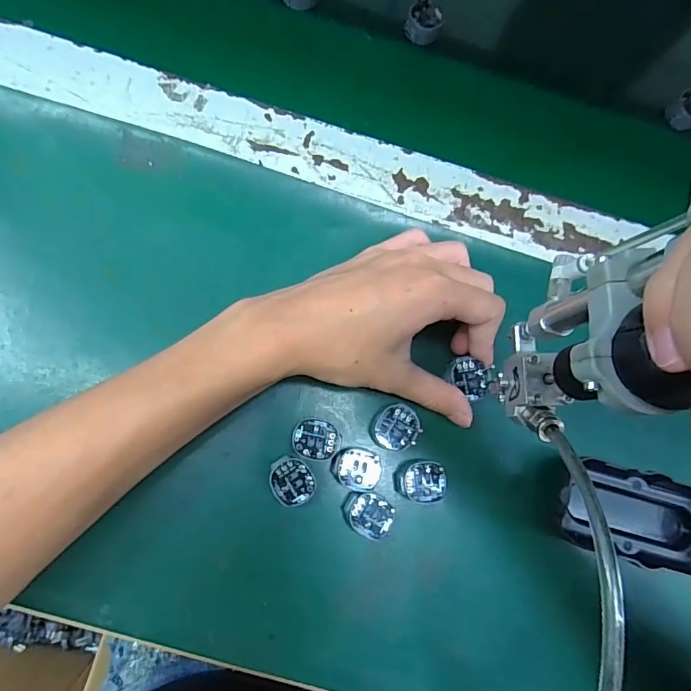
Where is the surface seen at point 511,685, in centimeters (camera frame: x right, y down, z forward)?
(9.6, 19.8, 25.6)

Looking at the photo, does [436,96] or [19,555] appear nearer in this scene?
[19,555]

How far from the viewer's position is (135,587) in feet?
0.781

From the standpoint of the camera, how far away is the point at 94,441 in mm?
201

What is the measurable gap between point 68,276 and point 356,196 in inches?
7.57

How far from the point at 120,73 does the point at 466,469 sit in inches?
13.54

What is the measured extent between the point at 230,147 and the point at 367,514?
25.1 centimetres

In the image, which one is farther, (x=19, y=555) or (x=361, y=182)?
(x=361, y=182)

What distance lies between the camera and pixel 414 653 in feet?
0.840

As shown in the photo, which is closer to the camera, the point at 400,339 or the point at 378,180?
the point at 400,339

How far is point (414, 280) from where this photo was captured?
0.239 metres

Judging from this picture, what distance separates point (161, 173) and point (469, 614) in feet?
1.102

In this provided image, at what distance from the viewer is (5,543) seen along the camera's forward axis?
0.608 ft

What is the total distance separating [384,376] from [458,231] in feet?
0.404

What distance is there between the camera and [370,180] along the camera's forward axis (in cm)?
31.1

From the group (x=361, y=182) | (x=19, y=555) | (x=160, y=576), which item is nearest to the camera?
(x=19, y=555)

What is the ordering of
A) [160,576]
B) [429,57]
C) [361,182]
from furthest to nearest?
[429,57] → [361,182] → [160,576]

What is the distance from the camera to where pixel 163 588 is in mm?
240

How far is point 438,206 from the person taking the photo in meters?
0.314

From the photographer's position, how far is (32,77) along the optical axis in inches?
11.35

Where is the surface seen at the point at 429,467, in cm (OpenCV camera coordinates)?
(5.0, 7.5, 27.2)

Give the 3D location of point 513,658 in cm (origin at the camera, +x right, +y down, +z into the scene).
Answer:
(9.9, 18.5, 26.0)

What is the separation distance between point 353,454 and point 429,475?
4.8cm
